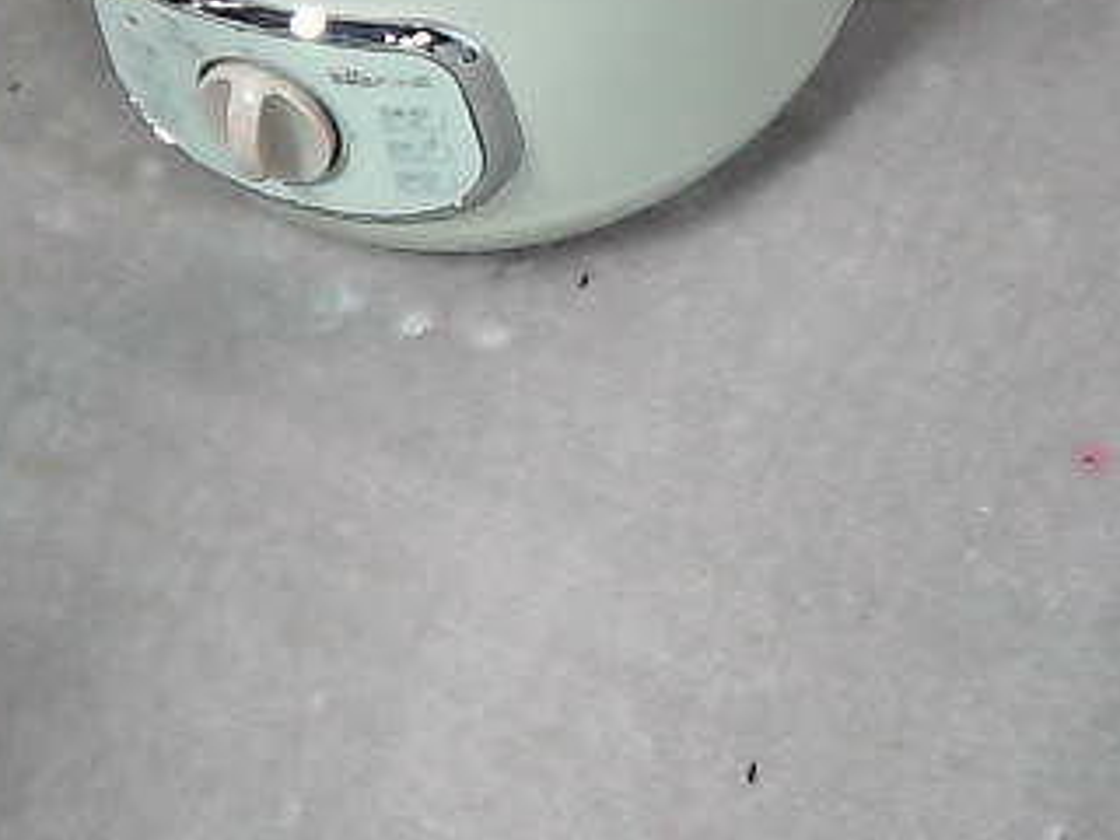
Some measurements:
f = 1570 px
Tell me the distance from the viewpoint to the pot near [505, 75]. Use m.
0.398 m from the camera.
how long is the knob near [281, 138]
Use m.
It comes to about 0.039 m.
